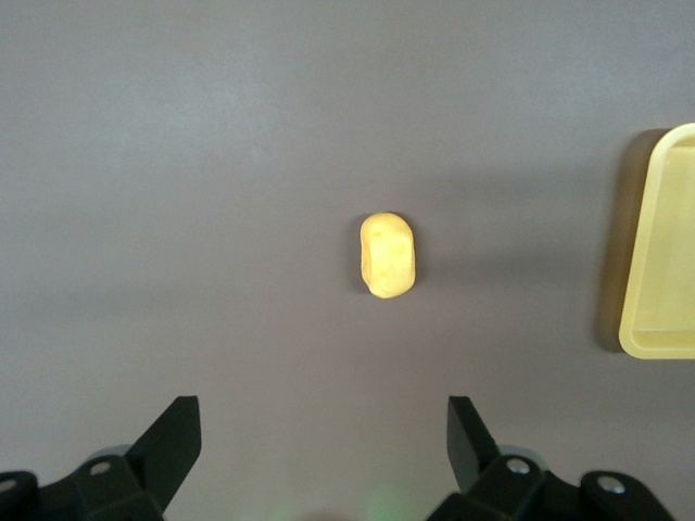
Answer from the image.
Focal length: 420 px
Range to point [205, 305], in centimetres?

51.2 centimetres.

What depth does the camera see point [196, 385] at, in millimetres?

545 millimetres.

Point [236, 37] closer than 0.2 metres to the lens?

No.

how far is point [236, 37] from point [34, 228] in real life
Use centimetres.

32.7 centimetres.

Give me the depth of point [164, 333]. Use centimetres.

52.5 centimetres.

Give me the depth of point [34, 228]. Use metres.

0.494 metres.

